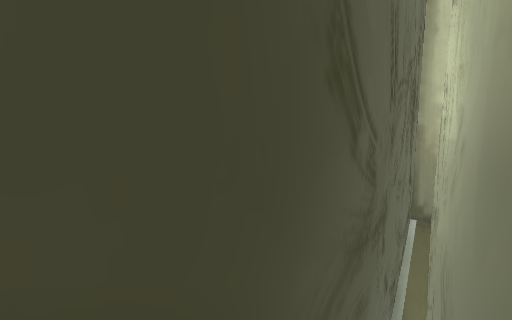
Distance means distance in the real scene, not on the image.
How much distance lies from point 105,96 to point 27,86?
2.5 centimetres

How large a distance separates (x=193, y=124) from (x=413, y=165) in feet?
7.991

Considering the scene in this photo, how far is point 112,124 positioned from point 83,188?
0.029 m

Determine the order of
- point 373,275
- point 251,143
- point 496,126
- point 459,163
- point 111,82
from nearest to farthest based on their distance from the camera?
point 111,82
point 251,143
point 496,126
point 459,163
point 373,275

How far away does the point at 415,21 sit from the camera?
131.8 centimetres

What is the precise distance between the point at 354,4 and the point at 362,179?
0.321 meters

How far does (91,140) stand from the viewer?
106 millimetres

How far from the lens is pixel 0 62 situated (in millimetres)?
83

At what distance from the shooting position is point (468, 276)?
0.295 metres

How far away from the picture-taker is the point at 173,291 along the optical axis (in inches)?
5.83

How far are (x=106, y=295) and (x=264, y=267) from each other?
0.464ft

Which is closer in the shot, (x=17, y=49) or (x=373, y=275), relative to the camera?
(x=17, y=49)

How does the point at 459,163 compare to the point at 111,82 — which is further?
the point at 459,163

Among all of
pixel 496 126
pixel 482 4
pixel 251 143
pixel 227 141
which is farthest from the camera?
pixel 482 4

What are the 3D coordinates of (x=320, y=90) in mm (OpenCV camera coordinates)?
(76, -82, 312)

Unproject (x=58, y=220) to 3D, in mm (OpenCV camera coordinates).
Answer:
(-74, 23, 99)

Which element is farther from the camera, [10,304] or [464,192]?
[464,192]

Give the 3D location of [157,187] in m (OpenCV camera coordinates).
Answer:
(-0.050, 0.014, 0.134)

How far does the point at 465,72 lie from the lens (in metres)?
0.529

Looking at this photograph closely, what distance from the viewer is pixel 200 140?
0.157 m

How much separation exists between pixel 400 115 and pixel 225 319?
1.103 m

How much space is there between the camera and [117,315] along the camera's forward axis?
0.121 meters

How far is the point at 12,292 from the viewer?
0.089 meters
